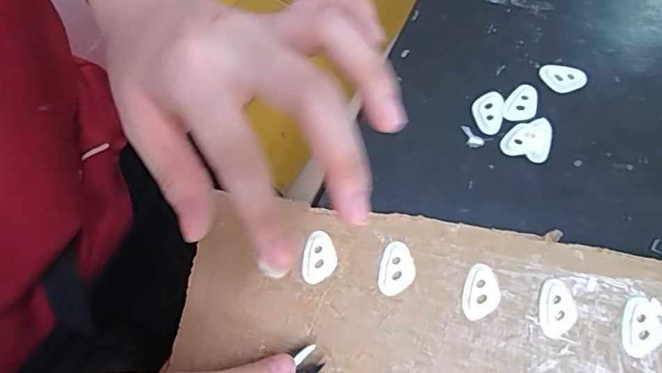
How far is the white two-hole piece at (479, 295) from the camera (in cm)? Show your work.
Edges: (479, 263), (479, 320)
Real size ~ 2.7 cm
Apparent size = 320 - 263 = 57 px
Focal length ~ 510 px
Depth = focal length * real size / apparent size = 510 * 2.7 / 57 = 24.2 cm
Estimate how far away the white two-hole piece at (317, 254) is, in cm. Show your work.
Edges: (319, 230), (314, 284)
Real size ~ 2.8 cm
Apparent size = sqrt((319 - 314)**2 + (284 - 230)**2) = 54 px
Depth = focal length * real size / apparent size = 510 * 2.8 / 54 = 26.4 cm
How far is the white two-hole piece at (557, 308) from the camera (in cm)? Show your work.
Edges: (557, 278), (557, 338)
Real size ~ 2.8 cm
Apparent size = 338 - 278 = 60 px
Depth = focal length * real size / apparent size = 510 * 2.8 / 60 = 23.8 cm
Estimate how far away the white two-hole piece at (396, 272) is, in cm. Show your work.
Edges: (400, 241), (390, 296)
Real size ~ 2.8 cm
Apparent size = sqrt((400 - 390)**2 + (296 - 241)**2) = 56 px
Depth = focal length * real size / apparent size = 510 * 2.8 / 56 = 25.5 cm
